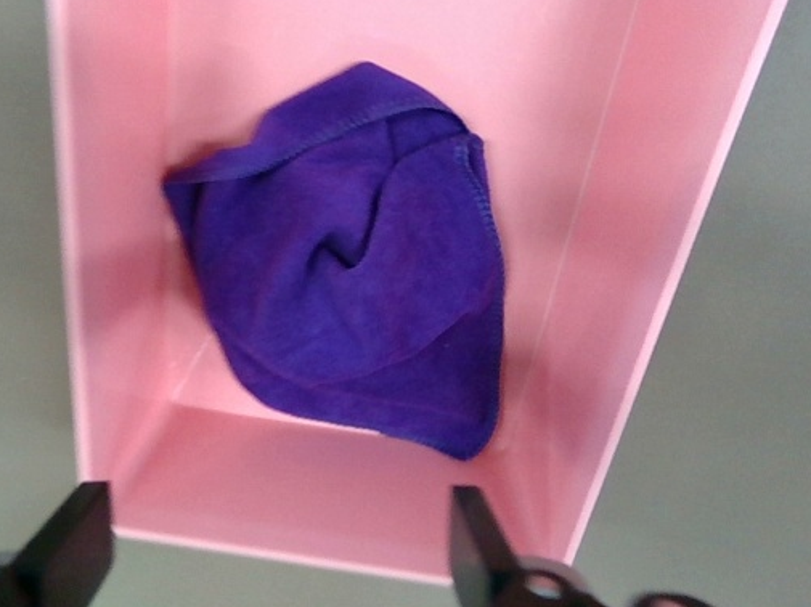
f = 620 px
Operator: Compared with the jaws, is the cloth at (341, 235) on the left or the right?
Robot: right
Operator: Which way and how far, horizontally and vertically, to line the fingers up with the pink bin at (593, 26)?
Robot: right 13.9 centimeters; up 16.3 centimeters
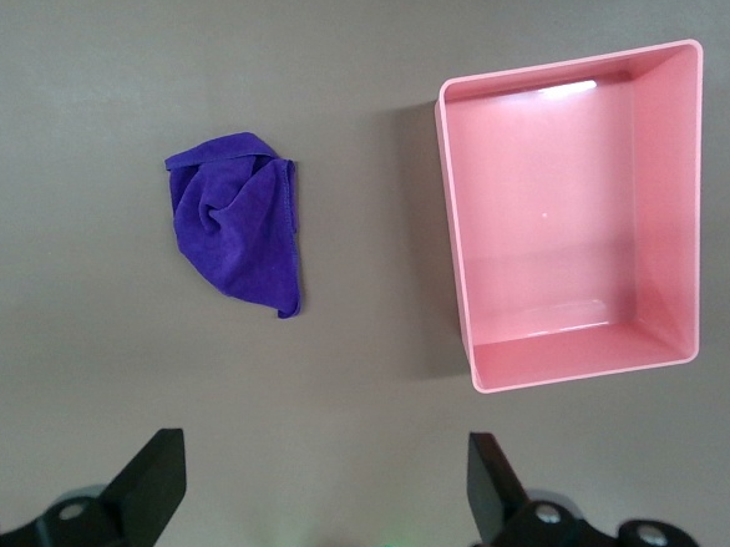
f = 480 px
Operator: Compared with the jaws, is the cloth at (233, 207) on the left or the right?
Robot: left
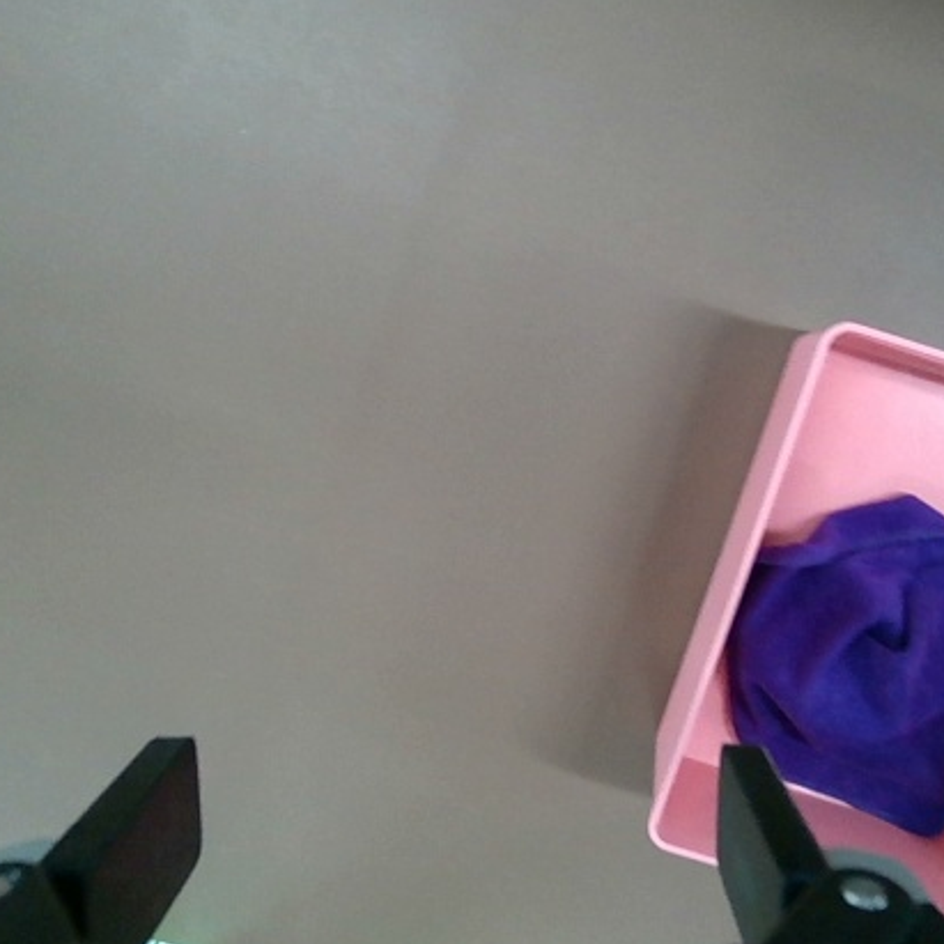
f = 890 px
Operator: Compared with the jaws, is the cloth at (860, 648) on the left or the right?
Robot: right
